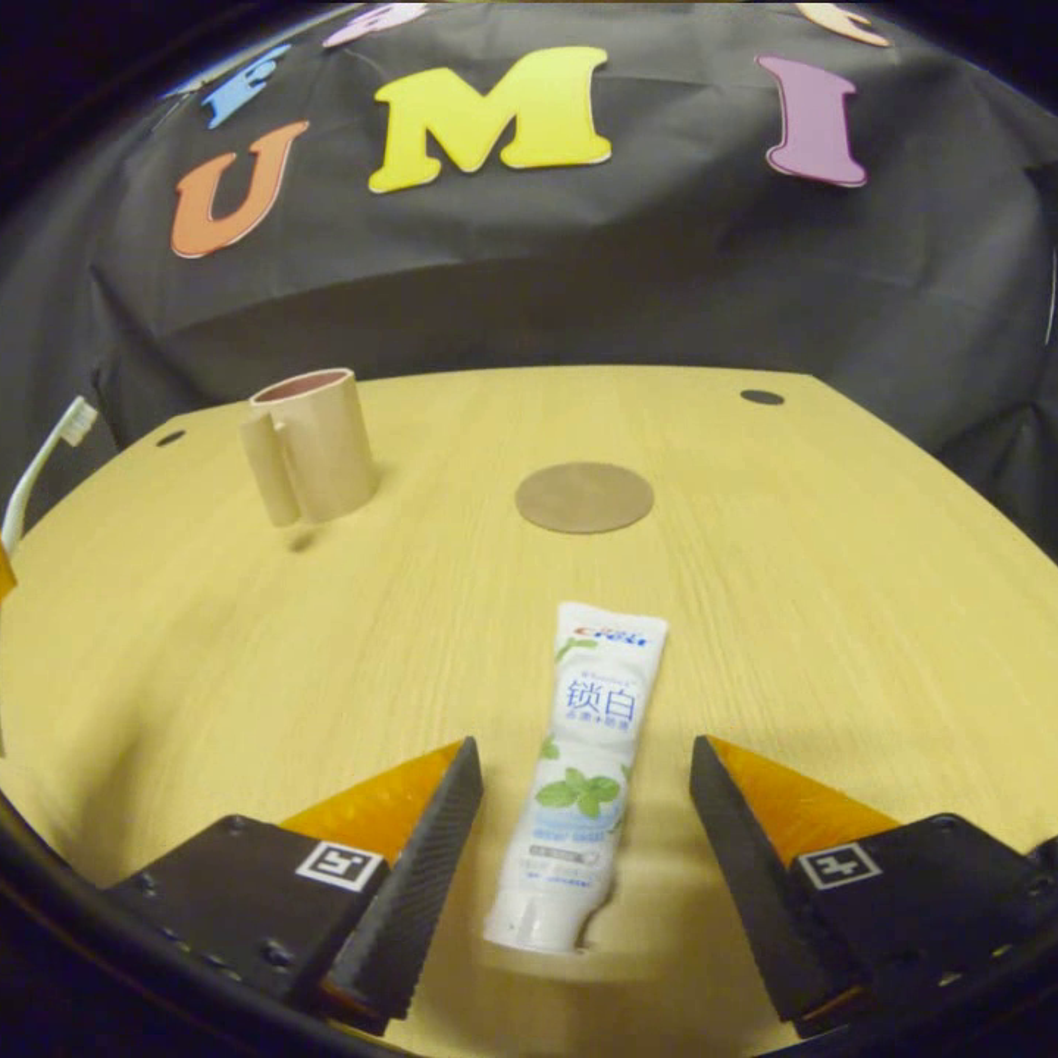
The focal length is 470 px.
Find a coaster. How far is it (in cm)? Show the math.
Pixel: (585, 497)
Edges: (515, 498), (654, 498)
Apparent size = 654 − 515 = 139 px
Real size ≈ 8.7 cm
Distance from the camera = focal length × real size / apparent size = 470 × 8.7 / 139 = 29.4 cm
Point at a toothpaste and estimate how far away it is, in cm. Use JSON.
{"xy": [585, 772], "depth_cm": 11.1}
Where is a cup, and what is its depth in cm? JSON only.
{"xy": [315, 444], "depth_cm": 23.9}
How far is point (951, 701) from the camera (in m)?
0.148
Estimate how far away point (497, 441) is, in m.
0.383
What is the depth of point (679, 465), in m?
0.338
